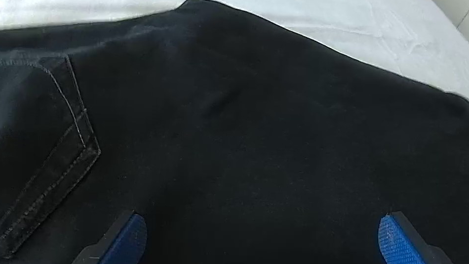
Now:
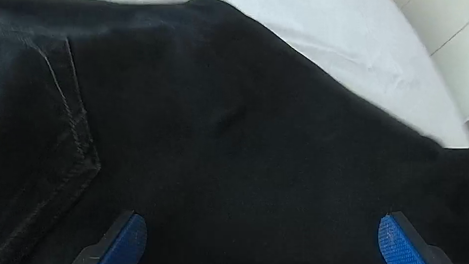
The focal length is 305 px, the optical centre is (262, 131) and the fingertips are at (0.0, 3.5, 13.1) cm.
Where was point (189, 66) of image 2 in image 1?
[180, 60]
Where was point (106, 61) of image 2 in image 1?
[106, 67]
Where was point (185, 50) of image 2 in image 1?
[175, 47]
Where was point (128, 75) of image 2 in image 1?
[127, 76]
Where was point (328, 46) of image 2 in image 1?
[329, 24]
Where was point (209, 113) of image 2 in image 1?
[203, 96]
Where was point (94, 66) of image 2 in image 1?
[92, 74]
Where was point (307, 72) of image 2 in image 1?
[301, 49]
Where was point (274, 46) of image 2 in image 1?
[265, 30]
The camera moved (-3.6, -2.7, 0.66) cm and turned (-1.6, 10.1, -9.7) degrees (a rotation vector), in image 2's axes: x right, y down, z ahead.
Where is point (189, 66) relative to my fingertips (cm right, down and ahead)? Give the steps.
Match in image 1: (180, 60)
Lens distortion: small
Corrected for the turn = (180, 60) rotated by (1.6, -10.1, 9.7) degrees = (133, 28)
Disparity in x = 133 - 189 = -56 px
Pixels from centre = 133 - 262 = -129 px
Depth = (focal length * move right - pixels from centre * move ahead) / disparity = (305 * (-3.6) - (-129) * 0.66) / (-56) = (-1098 - (-85.14)) / (-56) = -1012.86 / (-56) = 18.1 cm
Right of the camera ~ -4.4 cm
Down from the camera ~ -4.0 cm
From the fingertips = (right, down, depth) - fingertips = (-4.4, -4.0, 18.1) - (0.0, 3.5, 13.1) = (-4.4, -7.5, 5.0) cm
Between the fingers? no
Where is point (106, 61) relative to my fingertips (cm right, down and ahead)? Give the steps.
Match in image 1: (106, 67)
Lens distortion: large, but it mostly cancels out here
Corrected for the turn = (106, 67) rotated by (1.6, -10.1, 9.7) degrees = (45, 17)
Disparity in x = 45 - 106 = -61 px
Pixels from centre = 45 - 262 = -217 px
Depth = (focal length * move right - pixels from centre * move ahead) / disparity = (305 * (-3.6) - (-217) * 0.66) / (-61) = (-1098 - (-143.22)) / (-61) = -954.78 / (-61) = 15.7 cm
Right of the camera ~ -9.0 cm
Down from the camera ~ -4.1 cm
From the fingertips = (right, down, depth) - fingertips = (-9.0, -4.1, 15.7) - (0.0, 3.5, 13.1) = (-9.0, -7.6, 2.6) cm
Between the fingers? no
